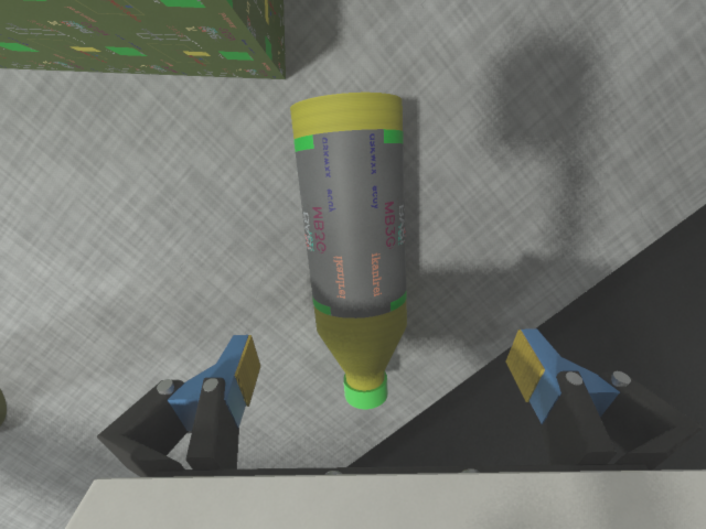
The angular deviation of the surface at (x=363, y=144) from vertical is 77 deg.
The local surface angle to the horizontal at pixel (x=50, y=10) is 90 deg.
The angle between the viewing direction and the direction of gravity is 17 deg.
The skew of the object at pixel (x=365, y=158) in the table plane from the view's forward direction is 4 deg.
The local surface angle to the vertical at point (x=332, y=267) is 64 deg.
